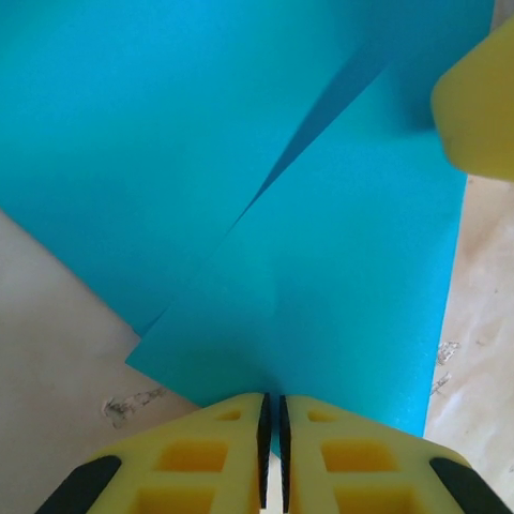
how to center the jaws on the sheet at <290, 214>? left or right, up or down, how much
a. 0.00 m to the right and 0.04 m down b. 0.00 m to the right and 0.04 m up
b
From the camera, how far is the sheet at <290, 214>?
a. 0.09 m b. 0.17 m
a
